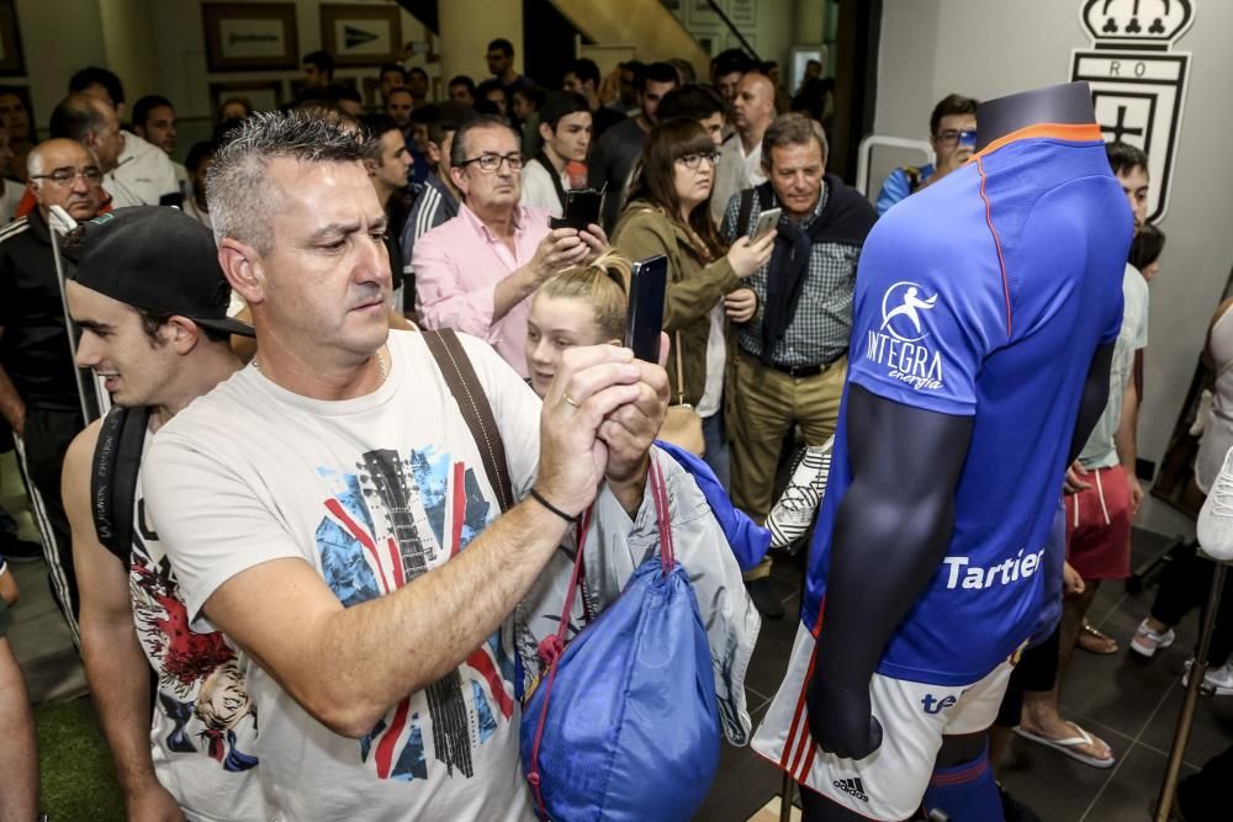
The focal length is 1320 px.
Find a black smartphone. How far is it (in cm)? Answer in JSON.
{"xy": [646, 307], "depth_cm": 148.1}
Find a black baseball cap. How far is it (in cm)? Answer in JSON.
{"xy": [157, 265], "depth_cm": 184.0}
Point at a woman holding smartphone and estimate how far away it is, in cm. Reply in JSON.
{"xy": [692, 268], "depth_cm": 327.4}
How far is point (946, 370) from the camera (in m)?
1.653
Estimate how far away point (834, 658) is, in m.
1.770
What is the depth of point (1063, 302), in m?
1.687
